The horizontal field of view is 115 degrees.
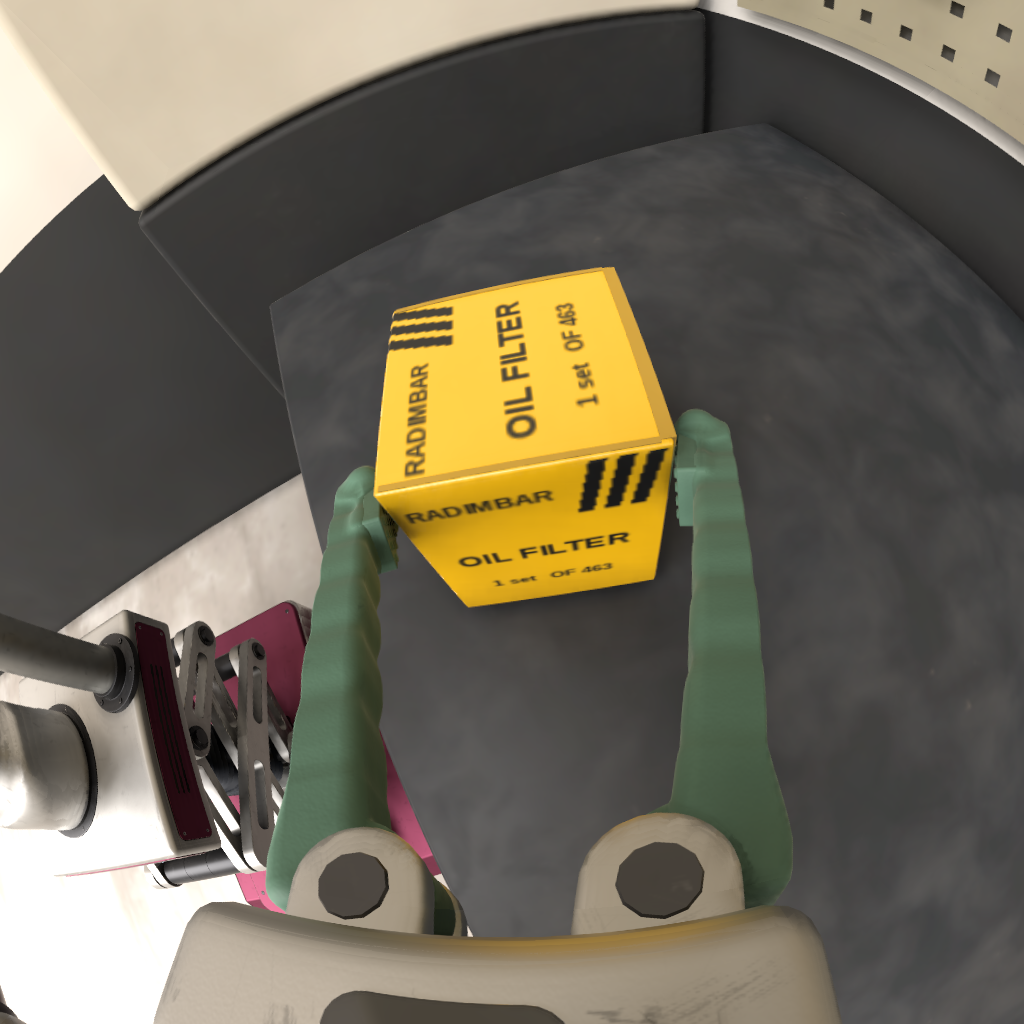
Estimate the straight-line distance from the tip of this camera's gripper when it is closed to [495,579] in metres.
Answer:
0.05

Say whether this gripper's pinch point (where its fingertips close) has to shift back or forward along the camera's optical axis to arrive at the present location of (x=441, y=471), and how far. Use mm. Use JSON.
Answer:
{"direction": "back", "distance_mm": 34}

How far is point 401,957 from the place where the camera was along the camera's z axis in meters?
0.03

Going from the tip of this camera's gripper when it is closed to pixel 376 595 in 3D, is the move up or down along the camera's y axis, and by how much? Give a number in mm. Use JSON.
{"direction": "down", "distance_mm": 37}

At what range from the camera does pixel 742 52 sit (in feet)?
1.10

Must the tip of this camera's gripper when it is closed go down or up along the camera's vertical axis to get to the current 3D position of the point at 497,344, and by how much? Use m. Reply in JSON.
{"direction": "up", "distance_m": 0.040}

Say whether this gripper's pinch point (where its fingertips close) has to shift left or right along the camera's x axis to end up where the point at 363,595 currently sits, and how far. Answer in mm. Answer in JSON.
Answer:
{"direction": "left", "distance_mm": 40}

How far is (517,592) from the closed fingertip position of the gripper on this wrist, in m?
0.06

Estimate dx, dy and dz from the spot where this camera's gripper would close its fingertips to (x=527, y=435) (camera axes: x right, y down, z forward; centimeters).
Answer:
(-0.2, -0.6, -3.4)

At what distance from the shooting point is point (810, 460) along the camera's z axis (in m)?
0.23

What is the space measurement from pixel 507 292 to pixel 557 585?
0.12 metres

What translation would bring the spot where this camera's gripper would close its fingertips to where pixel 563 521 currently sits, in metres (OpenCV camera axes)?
(0.010, 0.018, -0.012)

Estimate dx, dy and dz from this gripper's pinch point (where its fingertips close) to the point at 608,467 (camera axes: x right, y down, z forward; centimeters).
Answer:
(2.0, 0.3, -3.6)

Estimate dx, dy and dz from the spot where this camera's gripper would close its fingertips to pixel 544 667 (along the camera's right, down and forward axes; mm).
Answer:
(8, 83, 43)

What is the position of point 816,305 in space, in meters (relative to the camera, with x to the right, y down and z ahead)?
(0.196, -0.133, 0.268)

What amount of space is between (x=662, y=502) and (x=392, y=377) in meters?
0.10

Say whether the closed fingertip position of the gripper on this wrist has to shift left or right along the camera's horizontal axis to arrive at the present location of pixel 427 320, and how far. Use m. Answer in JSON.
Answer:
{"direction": "left", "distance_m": 0.037}

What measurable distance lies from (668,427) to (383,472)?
81mm

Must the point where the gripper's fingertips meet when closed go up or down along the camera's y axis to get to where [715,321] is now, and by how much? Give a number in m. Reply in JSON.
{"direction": "up", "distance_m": 0.100}

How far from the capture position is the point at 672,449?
13.1 centimetres
